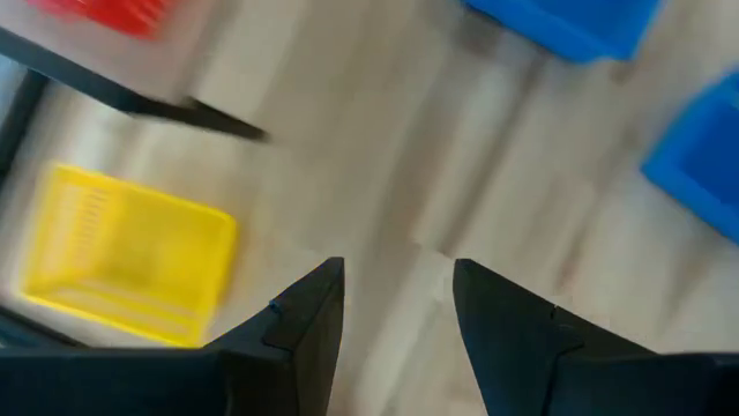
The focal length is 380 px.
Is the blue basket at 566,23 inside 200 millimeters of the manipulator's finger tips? Nope
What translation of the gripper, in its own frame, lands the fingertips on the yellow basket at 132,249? Left by 238 millimeters, down by 97 millimeters, forward by 220 millimeters
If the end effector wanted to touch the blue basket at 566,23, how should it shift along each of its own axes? Right by 139 millimeters, up by 94 millimeters, forward by 223 millimeters
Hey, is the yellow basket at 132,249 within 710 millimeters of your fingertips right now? Yep
